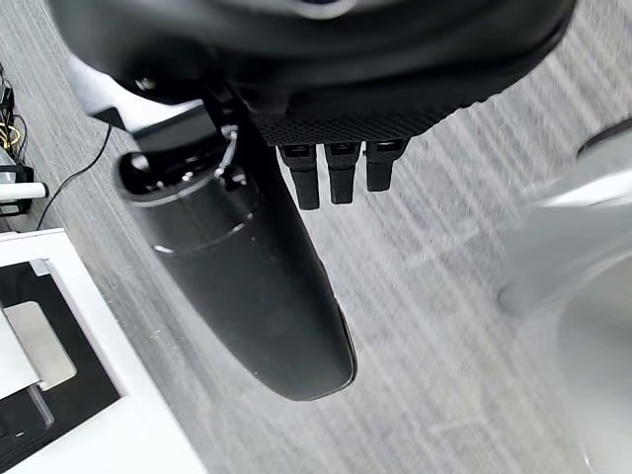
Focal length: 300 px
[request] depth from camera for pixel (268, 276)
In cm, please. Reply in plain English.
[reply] Approximately 7.0 cm.
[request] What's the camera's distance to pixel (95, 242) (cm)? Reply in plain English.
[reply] Pixel (95, 242) sits about 119.2 cm away.
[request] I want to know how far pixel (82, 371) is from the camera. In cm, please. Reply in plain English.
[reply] That's 100.3 cm.
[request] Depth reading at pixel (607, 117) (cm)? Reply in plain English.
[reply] 50.1 cm from the camera.
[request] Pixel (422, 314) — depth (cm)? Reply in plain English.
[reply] About 69.7 cm.
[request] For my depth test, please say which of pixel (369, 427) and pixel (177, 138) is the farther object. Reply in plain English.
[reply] Pixel (369, 427), it's more distant.
